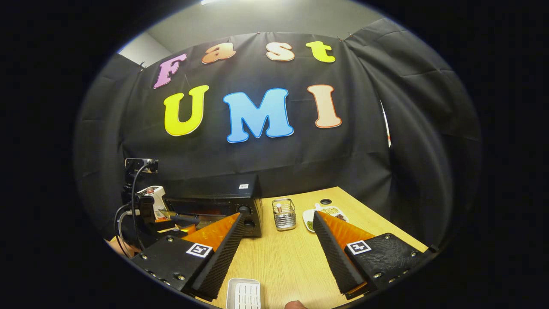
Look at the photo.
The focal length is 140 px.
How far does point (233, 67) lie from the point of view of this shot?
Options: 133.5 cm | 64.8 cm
64.8 cm
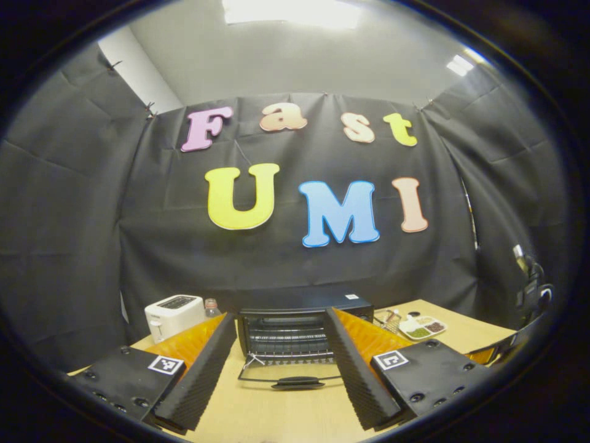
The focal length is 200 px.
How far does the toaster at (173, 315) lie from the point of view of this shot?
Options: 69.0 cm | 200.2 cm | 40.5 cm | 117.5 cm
40.5 cm
